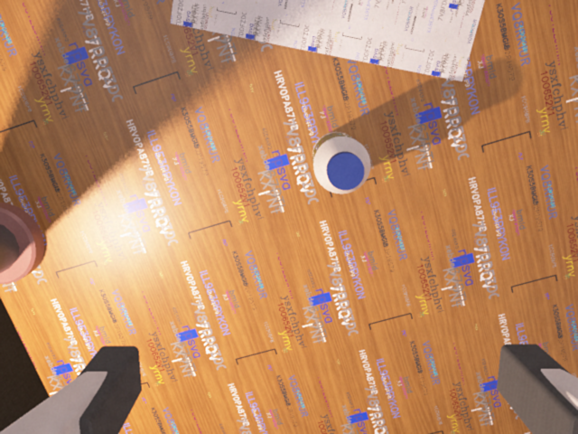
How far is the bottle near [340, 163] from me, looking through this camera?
about 35.7 centimeters
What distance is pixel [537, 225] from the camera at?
about 48.2 centimeters
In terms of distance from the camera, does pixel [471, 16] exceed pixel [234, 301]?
nope
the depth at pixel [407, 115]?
about 45.9 centimeters
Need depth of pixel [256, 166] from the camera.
about 47.7 centimeters
